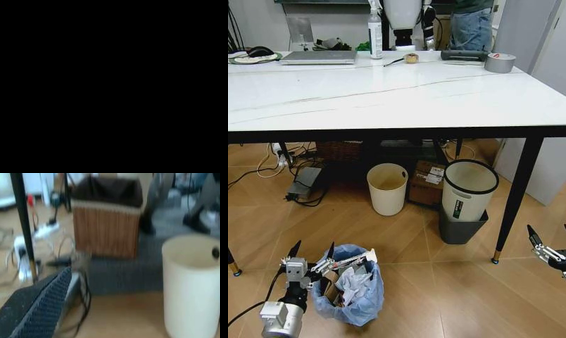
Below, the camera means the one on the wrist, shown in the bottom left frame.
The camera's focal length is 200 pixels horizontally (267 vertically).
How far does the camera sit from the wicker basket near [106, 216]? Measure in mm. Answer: 909 mm
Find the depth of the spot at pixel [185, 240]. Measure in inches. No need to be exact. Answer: 29 in
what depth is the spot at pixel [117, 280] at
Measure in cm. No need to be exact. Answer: 95 cm
